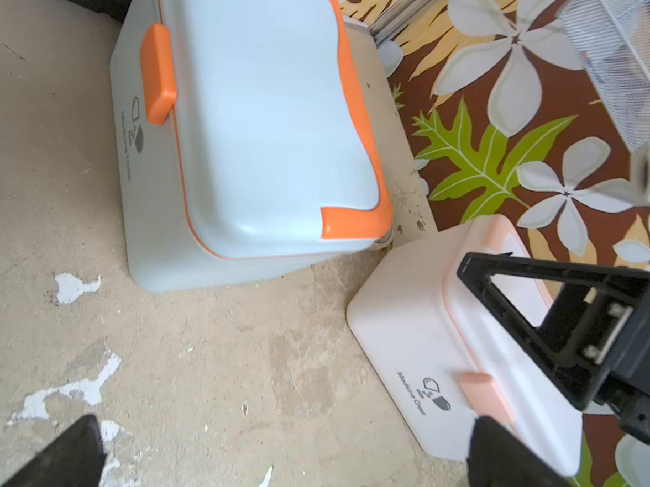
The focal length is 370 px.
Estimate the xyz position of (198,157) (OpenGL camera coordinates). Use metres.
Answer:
(-0.066, 0.042, -0.186)

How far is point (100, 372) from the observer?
0.254 meters

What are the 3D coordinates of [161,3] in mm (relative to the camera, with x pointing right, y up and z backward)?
(-99, 135, -208)

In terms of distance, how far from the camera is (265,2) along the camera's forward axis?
9.42 inches

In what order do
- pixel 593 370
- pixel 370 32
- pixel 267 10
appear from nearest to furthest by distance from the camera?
pixel 593 370 < pixel 267 10 < pixel 370 32

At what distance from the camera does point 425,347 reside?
0.384 metres

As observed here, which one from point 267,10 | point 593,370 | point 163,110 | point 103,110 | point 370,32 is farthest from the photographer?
point 370,32

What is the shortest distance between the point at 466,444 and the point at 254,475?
0.763ft

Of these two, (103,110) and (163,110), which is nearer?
(163,110)

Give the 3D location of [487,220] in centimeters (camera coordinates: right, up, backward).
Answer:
(17.2, 2.5, -42.2)

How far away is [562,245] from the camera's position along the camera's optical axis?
591 mm

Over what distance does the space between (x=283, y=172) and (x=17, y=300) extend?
0.645 feet

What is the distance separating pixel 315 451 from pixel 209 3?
0.361m

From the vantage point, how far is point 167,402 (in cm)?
28.1

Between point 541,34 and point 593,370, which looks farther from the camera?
point 541,34

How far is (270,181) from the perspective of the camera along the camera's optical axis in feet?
0.660

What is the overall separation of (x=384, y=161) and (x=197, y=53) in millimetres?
427

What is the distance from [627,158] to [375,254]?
34.9 centimetres

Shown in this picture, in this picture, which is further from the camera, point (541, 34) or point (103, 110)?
point (541, 34)

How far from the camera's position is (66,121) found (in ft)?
0.907

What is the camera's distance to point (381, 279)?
1.491ft

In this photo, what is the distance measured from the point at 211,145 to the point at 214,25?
7.2 cm

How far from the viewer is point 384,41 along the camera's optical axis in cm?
72.8
